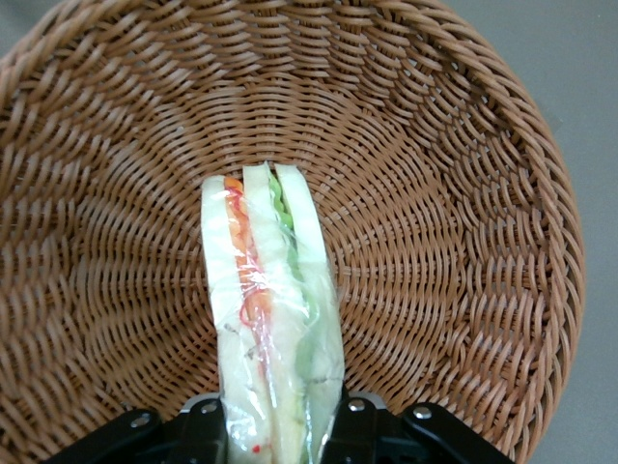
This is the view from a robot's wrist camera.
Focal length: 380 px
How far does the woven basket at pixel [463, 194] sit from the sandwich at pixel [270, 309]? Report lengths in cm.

~13.7 cm.

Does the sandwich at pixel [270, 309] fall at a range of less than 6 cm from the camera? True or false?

False.

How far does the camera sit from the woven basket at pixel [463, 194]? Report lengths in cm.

~20.6 cm.

